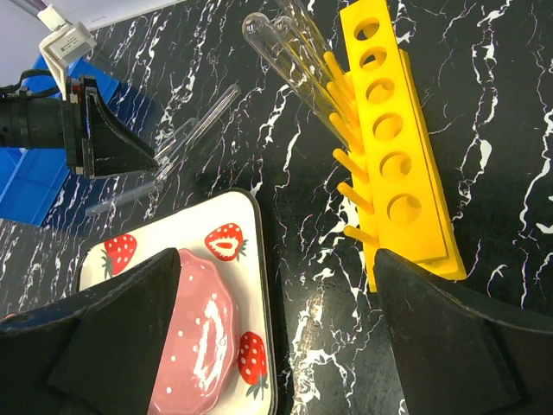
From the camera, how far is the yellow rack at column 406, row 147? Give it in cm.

The camera is 23.1 centimeters from the yellow rack at column 406, row 147.

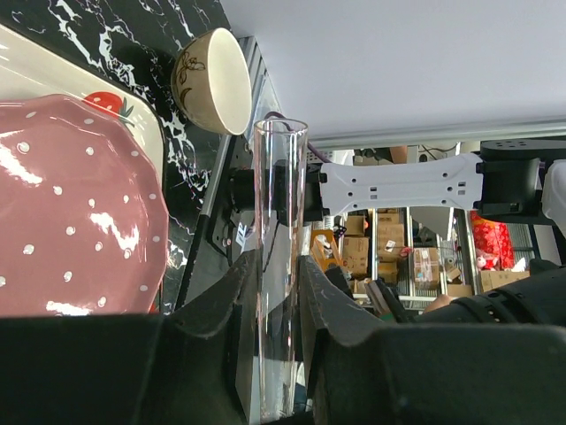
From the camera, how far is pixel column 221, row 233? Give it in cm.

The camera is 48.9 centimeters from pixel column 221, row 233.

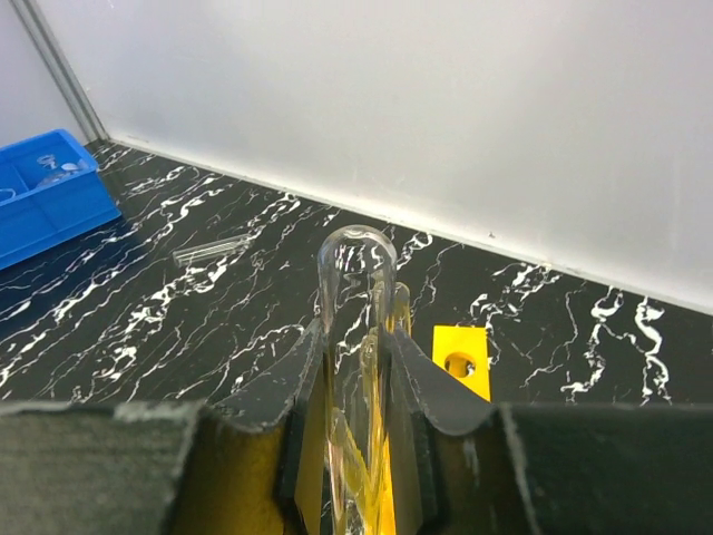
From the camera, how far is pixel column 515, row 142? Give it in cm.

The camera is 45.0 centimeters from pixel column 515, row 142.

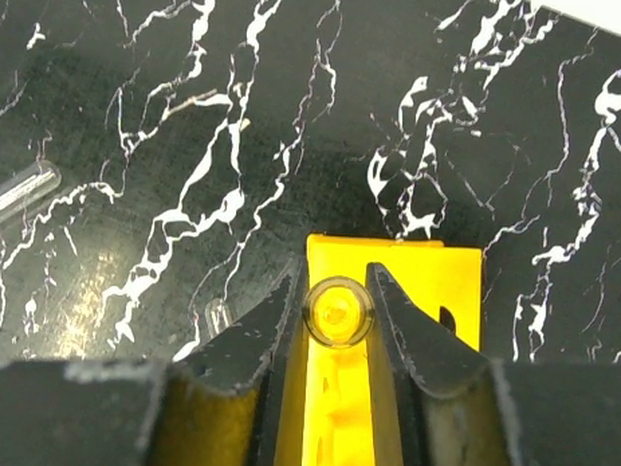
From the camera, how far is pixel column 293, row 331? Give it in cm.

The camera is 10.4 centimeters from pixel column 293, row 331.

